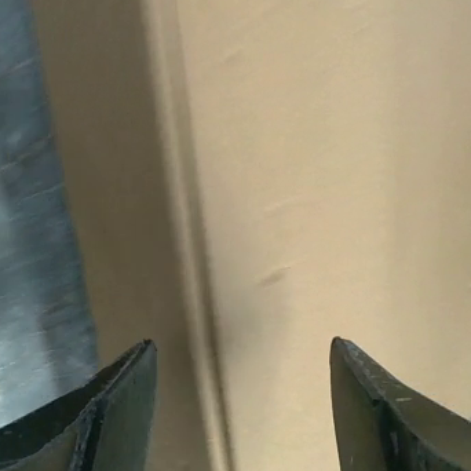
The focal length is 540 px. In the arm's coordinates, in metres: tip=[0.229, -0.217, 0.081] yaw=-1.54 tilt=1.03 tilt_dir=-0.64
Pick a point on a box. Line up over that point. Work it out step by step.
Box: at (324, 218)
Going straight down, the gripper lands at: (225, 350)
Offset right in the image ≈ 0.043 m
Offset up in the image ≈ 0.037 m
Image right, in the arm's axes = (cos(yaw), sin(yaw)) = (cos(-1.54), sin(-1.54)) = (0.031, -1.000)
Image up, in the arm's axes = (-sin(yaw), cos(yaw)) = (1.000, 0.031)
Move = offset right * image right + offset up * image up = 0.043 * (0.031, -1.000) + 0.037 * (1.000, 0.031) = (0.038, -0.042) m
Target = tip + move = (0.229, -0.217) + (0.038, -0.042) = (0.267, -0.259) m
Distance to move = sqrt(0.038^2 + (-0.042)^2) = 0.057 m
Already lined up (within 0.02 m)? 0.057 >= 0.02, so no
